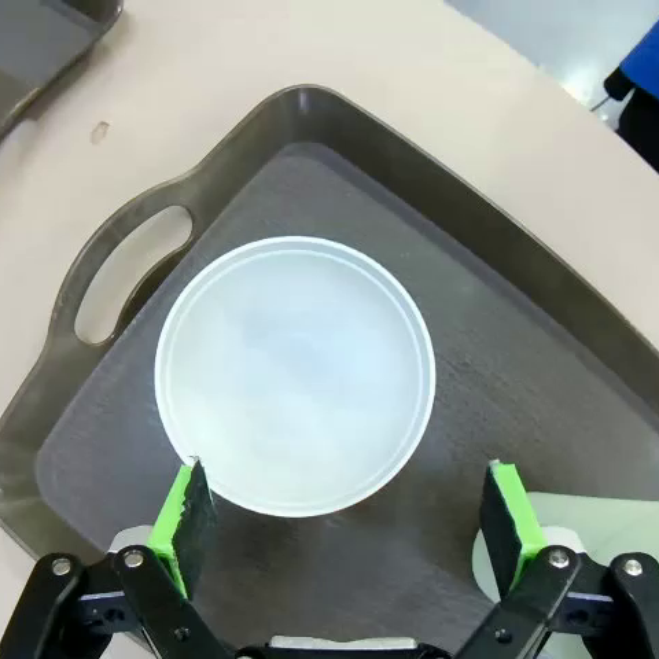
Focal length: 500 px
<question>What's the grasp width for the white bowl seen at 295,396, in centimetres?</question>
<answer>11.4 cm</answer>
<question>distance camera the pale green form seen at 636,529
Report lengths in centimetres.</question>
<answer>13.9 cm</answer>
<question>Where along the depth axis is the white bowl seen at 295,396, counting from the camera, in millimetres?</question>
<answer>230 mm</answer>
